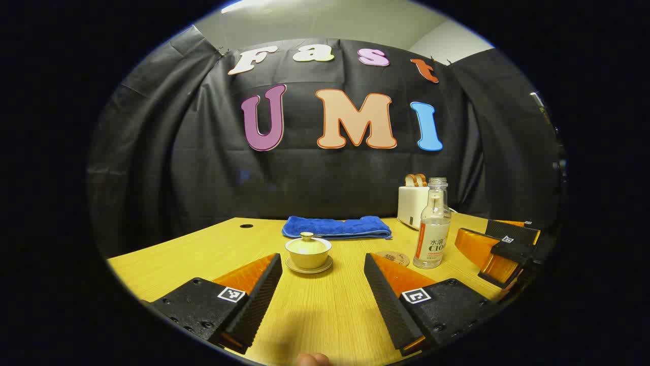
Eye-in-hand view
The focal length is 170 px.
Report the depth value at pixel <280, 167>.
About 65 centimetres from the camera.

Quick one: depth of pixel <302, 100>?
Pixel <302, 100> sits about 61 centimetres away.

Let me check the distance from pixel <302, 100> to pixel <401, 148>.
Approximately 49 centimetres.

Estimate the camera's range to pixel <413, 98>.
Approximately 61 centimetres.

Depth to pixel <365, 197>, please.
Its depth is about 66 centimetres.

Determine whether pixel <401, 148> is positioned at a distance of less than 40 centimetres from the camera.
no

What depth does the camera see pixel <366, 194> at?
Roughly 66 centimetres.

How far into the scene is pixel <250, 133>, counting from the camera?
Looks like 62 centimetres.

